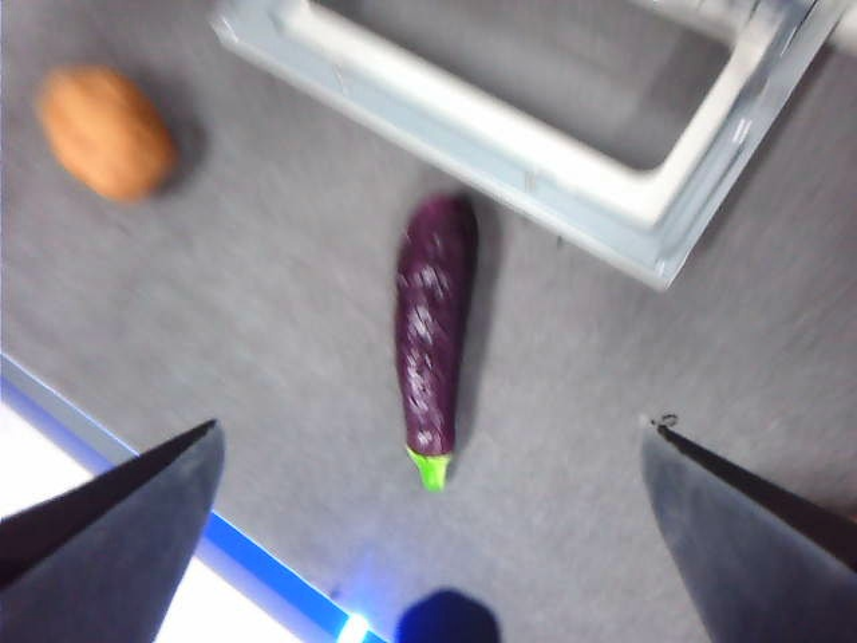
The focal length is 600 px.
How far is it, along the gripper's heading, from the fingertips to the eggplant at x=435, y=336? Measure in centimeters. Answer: 18.0
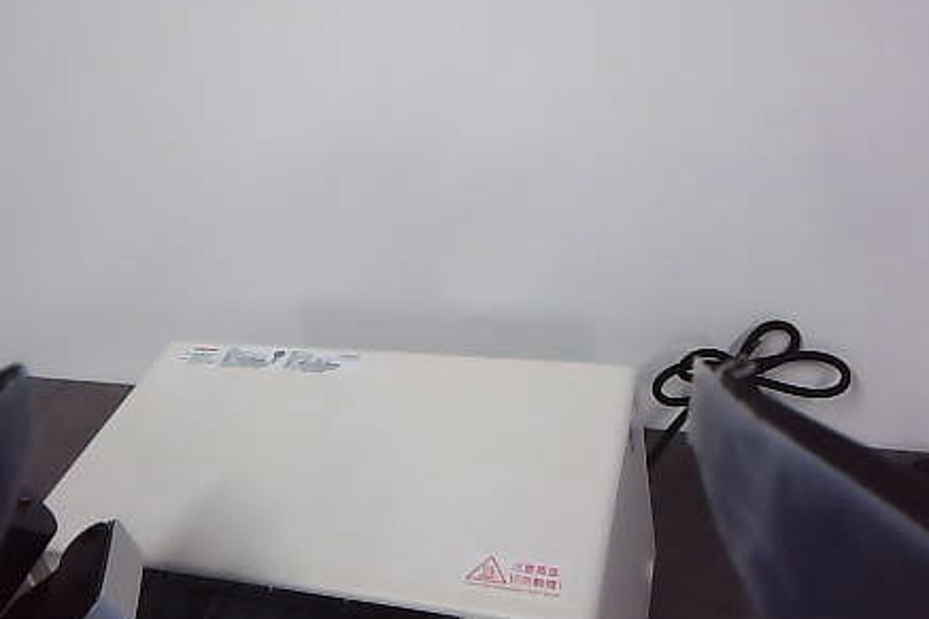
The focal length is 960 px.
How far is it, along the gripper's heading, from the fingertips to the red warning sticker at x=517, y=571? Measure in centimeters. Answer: 27.8
